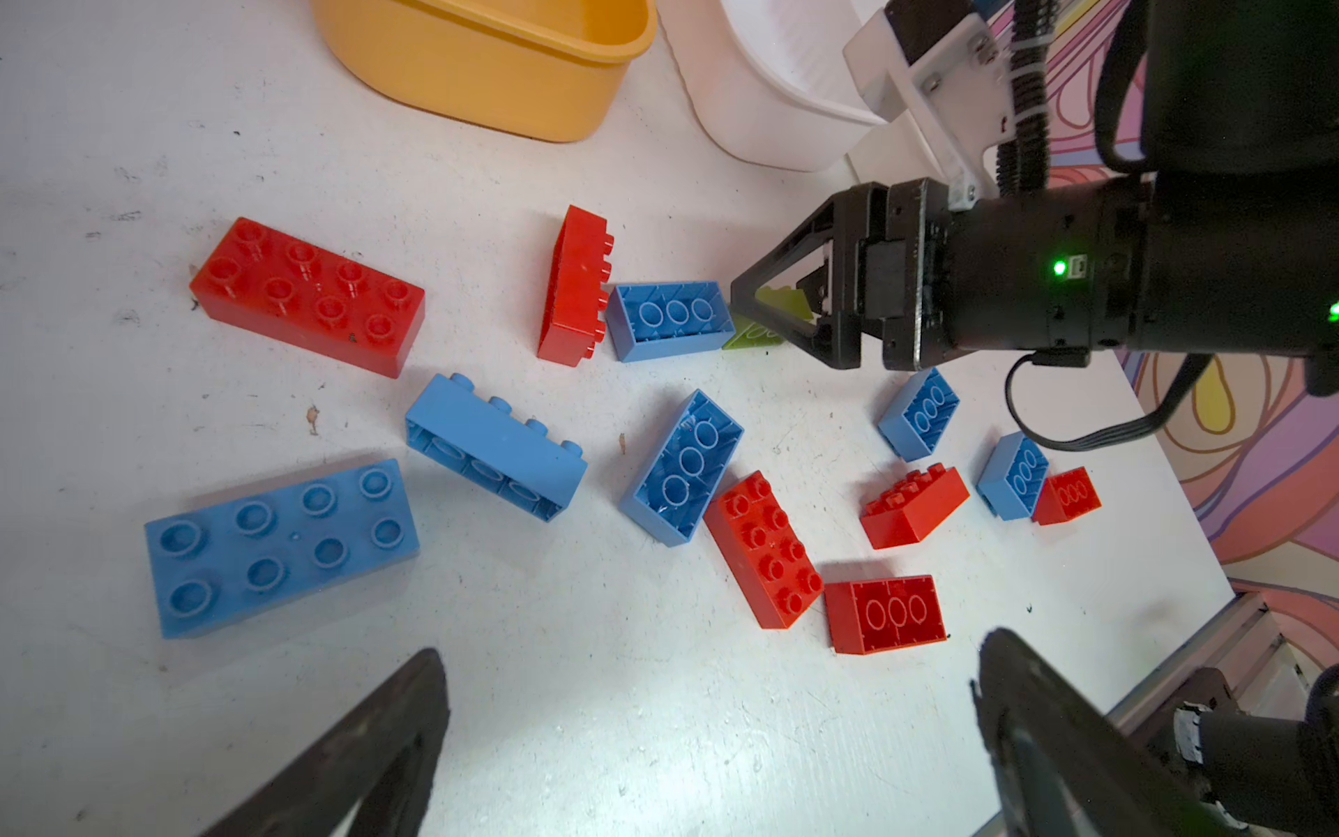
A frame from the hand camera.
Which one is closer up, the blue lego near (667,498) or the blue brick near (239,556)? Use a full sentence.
When the blue lego near (667,498) and the blue brick near (239,556) are compared by distance to the camera, the closer is the blue brick.
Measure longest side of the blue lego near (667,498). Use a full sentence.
In the real world, the longest dimension of the blue lego near (667,498) is about 2.7 inches.
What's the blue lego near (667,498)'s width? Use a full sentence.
The estimated width of the blue lego near (667,498) is 1.3 inches.
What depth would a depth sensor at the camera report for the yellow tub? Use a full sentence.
The scene depth at the yellow tub is 8.6 inches.
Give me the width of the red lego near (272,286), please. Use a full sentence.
To fit around the red lego near (272,286), the fingers should spread 1.4 inches.
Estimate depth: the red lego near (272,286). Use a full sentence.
Looking through the camera, the red lego near (272,286) is about 6.5 inches away.
